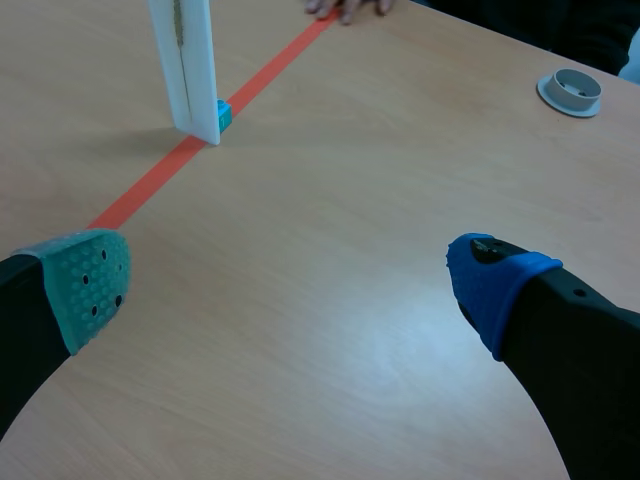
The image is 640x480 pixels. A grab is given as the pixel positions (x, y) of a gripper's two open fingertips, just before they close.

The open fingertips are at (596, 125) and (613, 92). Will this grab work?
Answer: No

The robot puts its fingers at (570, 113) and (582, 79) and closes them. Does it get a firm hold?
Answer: Yes

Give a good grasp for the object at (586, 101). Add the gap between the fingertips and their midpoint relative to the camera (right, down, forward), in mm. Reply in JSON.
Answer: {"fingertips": [[540, 77], [600, 109]], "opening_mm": 81, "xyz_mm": [305, -181, 483]}

